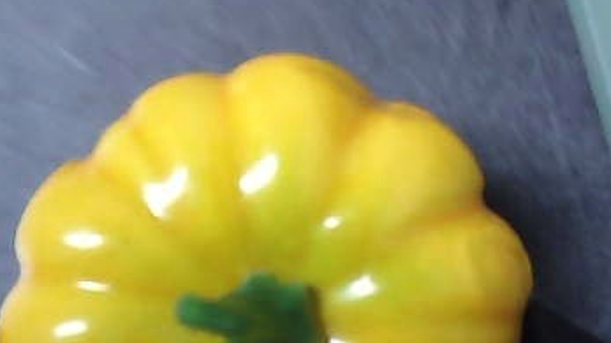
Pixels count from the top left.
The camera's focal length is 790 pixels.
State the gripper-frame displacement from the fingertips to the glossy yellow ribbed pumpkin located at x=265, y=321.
The fingertips need to go 0.0 cm left, 1.7 cm up and 2.2 cm back.
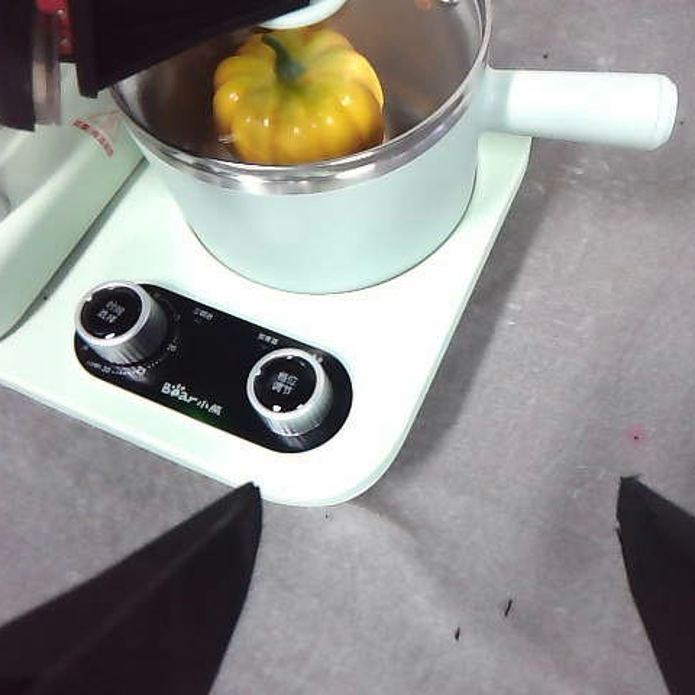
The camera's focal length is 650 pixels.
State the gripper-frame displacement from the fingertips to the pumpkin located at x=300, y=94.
The fingertips need to go 6.3 cm left, 7.0 cm up and 21.9 cm forward.
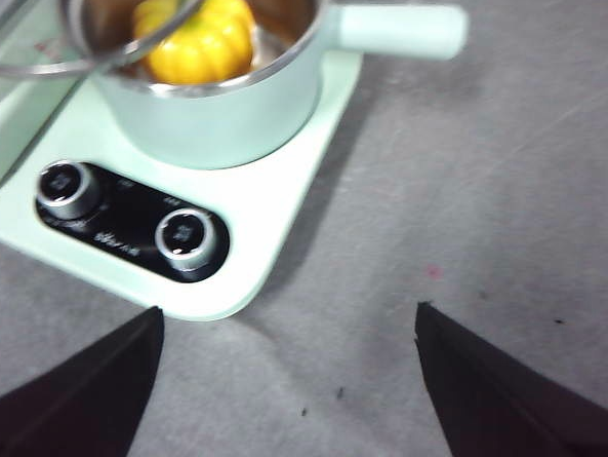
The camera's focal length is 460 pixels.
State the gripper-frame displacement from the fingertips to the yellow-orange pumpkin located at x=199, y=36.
The fingertips need to go 5.7 cm left, 6.7 cm up and 21.4 cm forward.
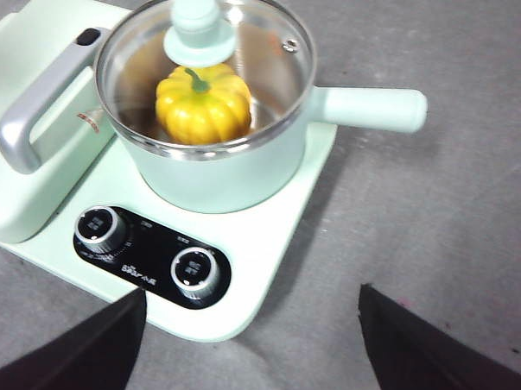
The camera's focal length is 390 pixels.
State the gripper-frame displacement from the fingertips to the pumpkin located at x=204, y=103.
The fingertips need to go 3.8 cm left, 3.5 cm up and 21.8 cm forward.
